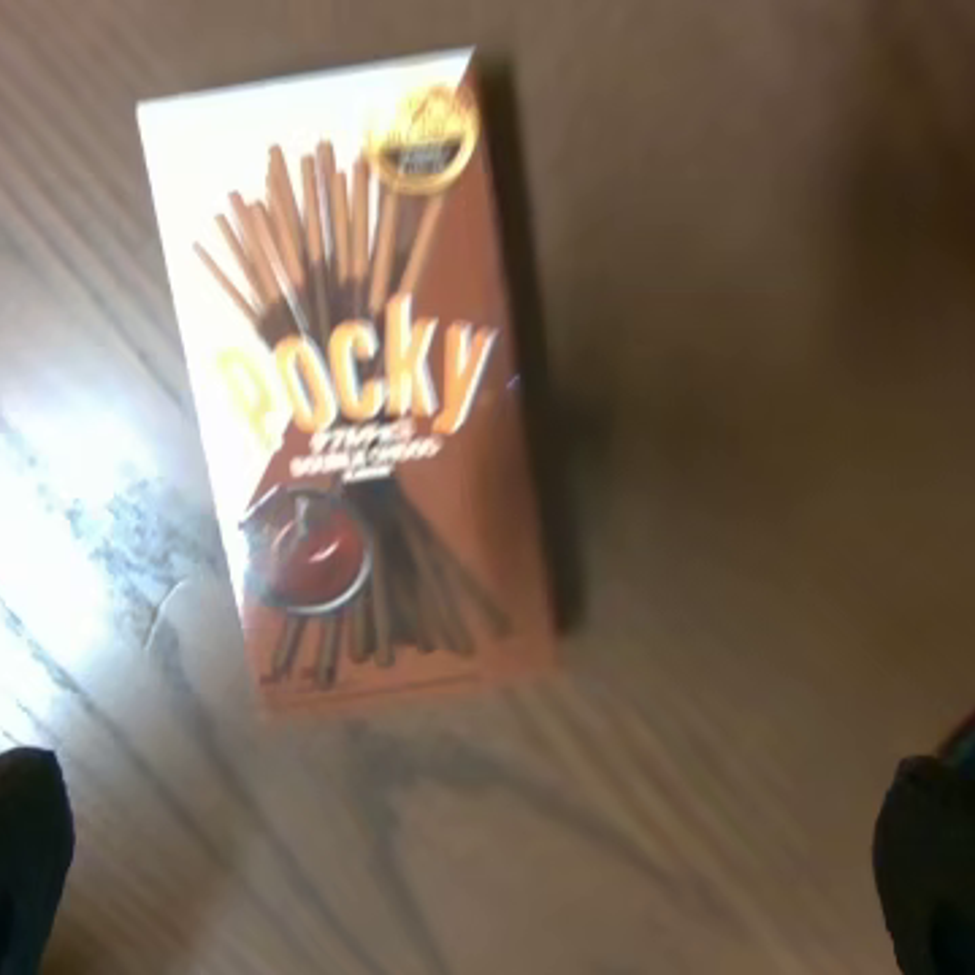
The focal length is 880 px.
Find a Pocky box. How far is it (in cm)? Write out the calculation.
Position in the image: (318, 171)
Edge pixels: (304, 78), (407, 695)
Apparent size = √((407 − 304)² + (695 − 78)²) = 626 px
Actual size ≈ 14.6 cm
Depth = focal length × actual size ÷ apparent size = 880 × 14.6 ÷ 626 = 20.5 cm
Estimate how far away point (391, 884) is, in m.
0.253
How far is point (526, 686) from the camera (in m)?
0.246
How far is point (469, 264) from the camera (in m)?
0.201
